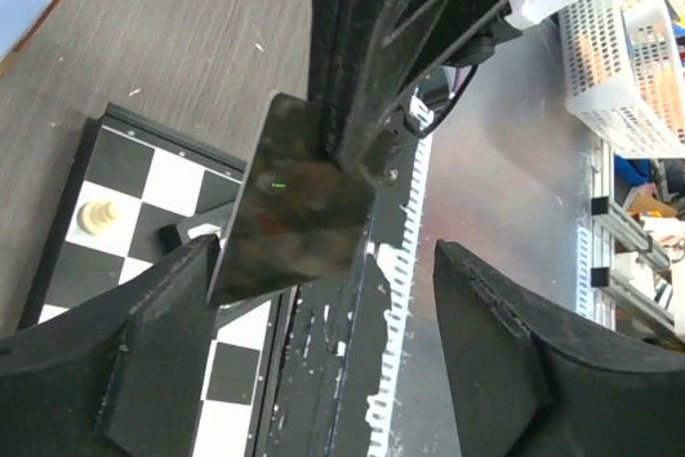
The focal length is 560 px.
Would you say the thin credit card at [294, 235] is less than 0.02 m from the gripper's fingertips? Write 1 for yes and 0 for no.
1
